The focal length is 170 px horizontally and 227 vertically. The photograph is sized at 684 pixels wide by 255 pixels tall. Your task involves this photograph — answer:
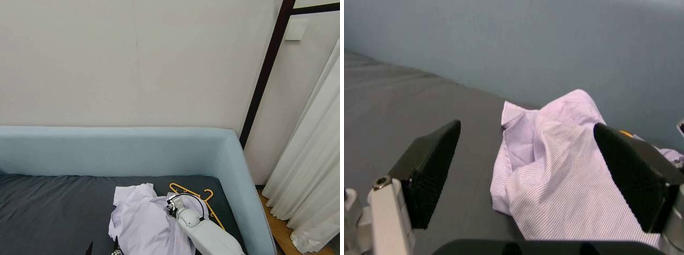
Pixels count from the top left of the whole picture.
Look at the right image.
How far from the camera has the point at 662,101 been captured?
61.3cm

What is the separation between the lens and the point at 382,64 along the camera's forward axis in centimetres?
66.7

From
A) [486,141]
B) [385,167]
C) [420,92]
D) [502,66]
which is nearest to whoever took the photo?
[385,167]

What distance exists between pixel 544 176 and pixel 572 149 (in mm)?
93

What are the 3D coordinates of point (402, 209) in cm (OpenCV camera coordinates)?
(-4.6, 2.6, 7.3)

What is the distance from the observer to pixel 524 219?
0.243 metres

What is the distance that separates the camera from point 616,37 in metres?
0.586

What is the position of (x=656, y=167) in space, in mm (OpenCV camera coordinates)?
(67, 14, 80)

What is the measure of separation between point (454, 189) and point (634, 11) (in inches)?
26.34

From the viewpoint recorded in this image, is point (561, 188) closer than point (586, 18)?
Yes

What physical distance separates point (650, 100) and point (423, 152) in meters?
0.764

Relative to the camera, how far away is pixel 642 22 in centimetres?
56.2

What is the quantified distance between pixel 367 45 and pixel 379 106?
0.504 m

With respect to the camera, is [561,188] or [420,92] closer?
[561,188]

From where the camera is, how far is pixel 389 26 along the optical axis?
71.2 cm

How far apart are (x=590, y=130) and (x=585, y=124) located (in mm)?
31

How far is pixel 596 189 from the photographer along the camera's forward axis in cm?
28.3

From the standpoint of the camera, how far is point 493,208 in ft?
0.970

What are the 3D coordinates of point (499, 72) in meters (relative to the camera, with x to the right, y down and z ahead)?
(-0.052, -0.166, 0.684)

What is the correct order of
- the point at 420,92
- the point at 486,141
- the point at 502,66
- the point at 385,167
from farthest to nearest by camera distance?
the point at 502,66 → the point at 420,92 → the point at 486,141 → the point at 385,167

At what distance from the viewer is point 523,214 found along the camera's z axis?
0.802 feet

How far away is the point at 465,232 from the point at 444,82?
0.514 meters

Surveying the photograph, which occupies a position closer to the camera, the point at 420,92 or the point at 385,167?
the point at 385,167
